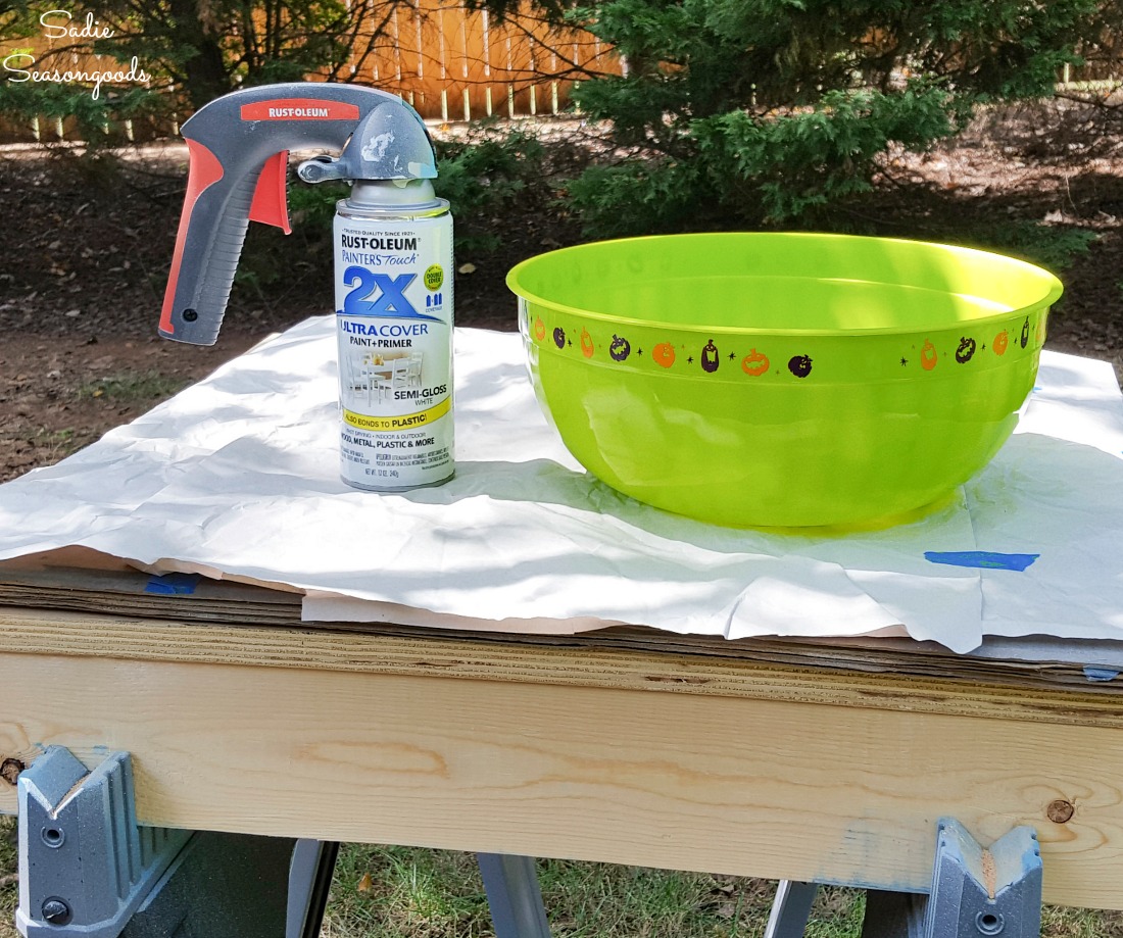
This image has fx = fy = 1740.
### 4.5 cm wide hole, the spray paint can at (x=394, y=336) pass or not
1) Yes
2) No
2) No

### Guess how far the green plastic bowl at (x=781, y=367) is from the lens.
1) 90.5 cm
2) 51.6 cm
1) 90.5 cm

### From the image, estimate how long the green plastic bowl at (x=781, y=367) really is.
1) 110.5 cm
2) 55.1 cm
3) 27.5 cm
3) 27.5 cm

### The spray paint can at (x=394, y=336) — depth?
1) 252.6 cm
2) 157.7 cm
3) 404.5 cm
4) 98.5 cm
4) 98.5 cm

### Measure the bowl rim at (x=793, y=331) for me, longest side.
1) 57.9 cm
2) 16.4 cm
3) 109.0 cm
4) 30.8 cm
4) 30.8 cm

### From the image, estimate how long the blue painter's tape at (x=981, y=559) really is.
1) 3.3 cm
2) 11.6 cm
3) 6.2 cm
3) 6.2 cm

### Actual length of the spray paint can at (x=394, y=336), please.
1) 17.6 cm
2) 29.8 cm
1) 17.6 cm

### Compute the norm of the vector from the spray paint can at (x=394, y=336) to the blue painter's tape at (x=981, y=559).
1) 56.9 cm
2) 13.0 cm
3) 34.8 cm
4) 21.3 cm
3) 34.8 cm

